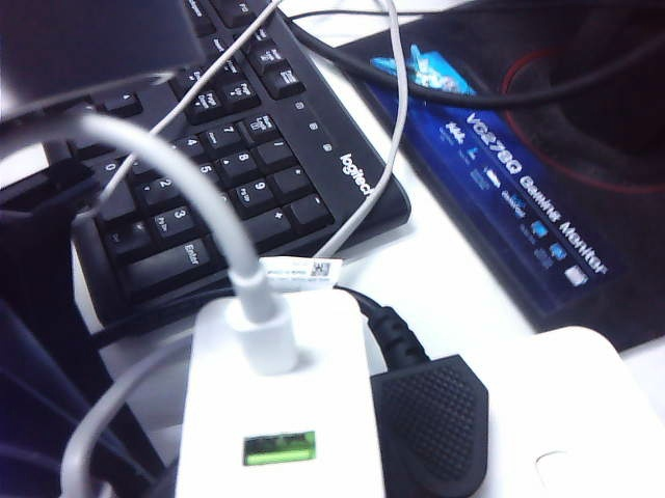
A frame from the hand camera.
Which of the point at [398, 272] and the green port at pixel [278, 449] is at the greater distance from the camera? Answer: The point at [398, 272]
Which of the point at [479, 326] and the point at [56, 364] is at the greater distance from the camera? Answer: The point at [479, 326]
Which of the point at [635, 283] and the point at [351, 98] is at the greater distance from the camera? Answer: The point at [351, 98]
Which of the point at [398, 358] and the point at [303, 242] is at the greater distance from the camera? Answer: The point at [303, 242]
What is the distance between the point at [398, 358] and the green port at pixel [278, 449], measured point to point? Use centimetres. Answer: 6.6 centimeters
